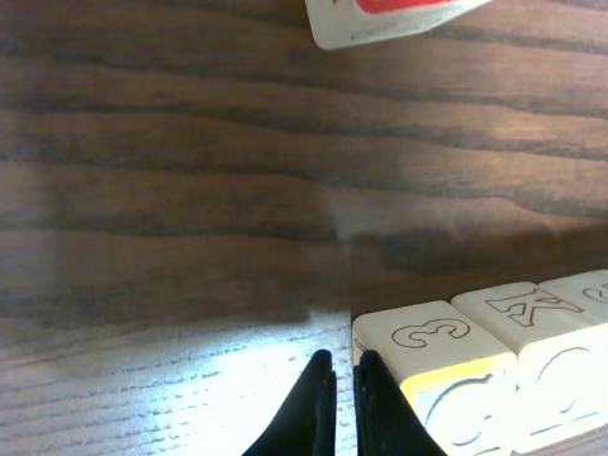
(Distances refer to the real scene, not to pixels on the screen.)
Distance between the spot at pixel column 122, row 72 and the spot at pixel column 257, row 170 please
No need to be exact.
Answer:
My estimate is 3 centimeters.
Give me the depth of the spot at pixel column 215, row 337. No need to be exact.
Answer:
The spot at pixel column 215, row 337 sits about 10 centimeters away.
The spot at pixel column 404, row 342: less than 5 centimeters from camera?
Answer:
no
